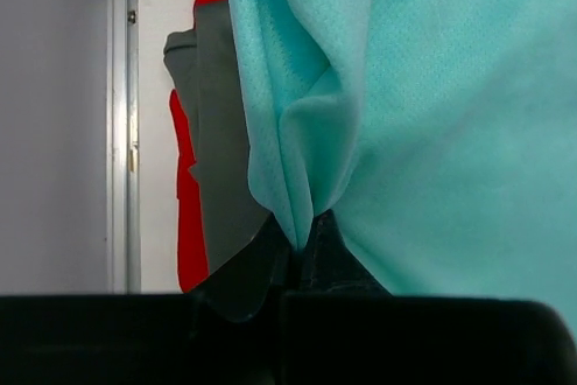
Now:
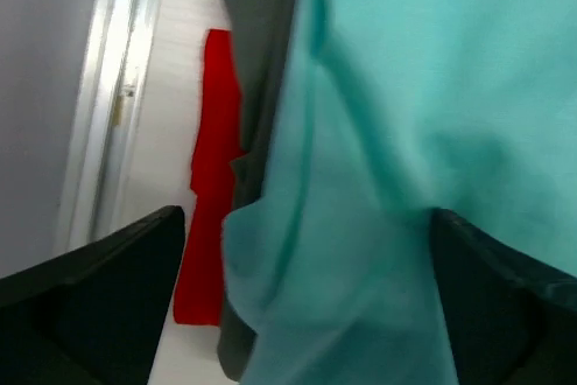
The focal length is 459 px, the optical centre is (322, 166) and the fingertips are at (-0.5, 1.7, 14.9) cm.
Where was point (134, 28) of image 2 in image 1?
[130, 101]
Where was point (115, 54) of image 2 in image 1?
[122, 122]
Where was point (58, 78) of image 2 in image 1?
[91, 151]
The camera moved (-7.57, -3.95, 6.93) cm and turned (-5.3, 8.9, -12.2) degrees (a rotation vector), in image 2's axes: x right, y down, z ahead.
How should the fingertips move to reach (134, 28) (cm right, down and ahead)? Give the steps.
Same point in image 1: (130, 101)
Lens distortion: small
With the camera's turn undone = (130, 101) rotated by (5.3, -8.9, 12.2) degrees = (60, -2)
Parallax in x = 60 − 134 = -74 px
Pixels from centre = 60 − 322 = -262 px
Depth = (focal length × move right − pixels from centre × move ahead) ÷ parallax = (459 × (-7.57) − (-262) × 6.93) ÷ (-74) = (-3474.63 − (-1815.66)) ÷ (-74) = -1658.97 ÷ (-74) = 22.4 cm
Right of the camera = (x − centre x) × depth ÷ focal length = (134 − 322) × 22.4 ÷ 459 = -9.2 cm
Down from the camera = (y − centre y) × depth ÷ focal length = (28 − 166) × 22.4 ÷ 459 = -6.7 cm
Offset = (right, down, depth) − fingertips = (-9.2, -6.7, 22.4) − (-0.5, 1.7, 14.9) = (-8.7, -8.4, 7.5) cm
Between the fingers? no
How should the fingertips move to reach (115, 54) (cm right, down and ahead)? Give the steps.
Same point in image 1: (122, 122)
Lens distortion: small
With the camera's turn undone = (122, 122) rotated by (5.3, -8.9, 12.2) degrees = (47, 19)
Parallax in x = 47 − 115 = -68 px
Pixels from centre = 47 − 322 = -275 px
Depth = (focal length × move right − pixels from centre × move ahead) ÷ parallax = (459 × (-7.57) − (-275) × 6.93) ÷ (-68) = (-3474.63 − (-1905.75)) ÷ (-68) = -1568.88 ÷ (-68) = 23.1 cm
Right of the camera = (x − centre x) × depth ÷ focal length = (115 − 322) × 23.1 ÷ 459 = -10.4 cm
Down from the camera = (y − centre y) × depth ÷ focal length = (54 − 166) × 23.1 ÷ 459 = -5.6 cm
Offset = (right, down, depth) − fingertips = (-10.4, -5.6, 23.1) − (-0.5, 1.7, 14.9) = (-9.9, -7.3, 8.2) cm
Between the fingers? no
